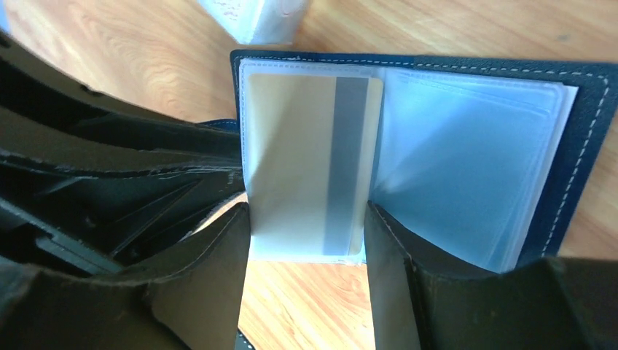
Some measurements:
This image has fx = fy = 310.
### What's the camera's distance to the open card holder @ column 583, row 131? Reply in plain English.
The open card holder @ column 583, row 131 sits 9.1 cm from the camera.

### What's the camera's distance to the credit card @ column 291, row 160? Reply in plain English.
The credit card @ column 291, row 160 sits 13.4 cm from the camera.

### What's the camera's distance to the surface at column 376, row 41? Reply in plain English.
The surface at column 376, row 41 sits 12.3 cm from the camera.

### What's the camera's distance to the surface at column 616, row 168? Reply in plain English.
The surface at column 616, row 168 sits 9.3 cm from the camera.

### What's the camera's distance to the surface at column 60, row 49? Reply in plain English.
The surface at column 60, row 49 sits 33.1 cm from the camera.

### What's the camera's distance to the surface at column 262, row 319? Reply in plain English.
The surface at column 262, row 319 sits 26.2 cm from the camera.

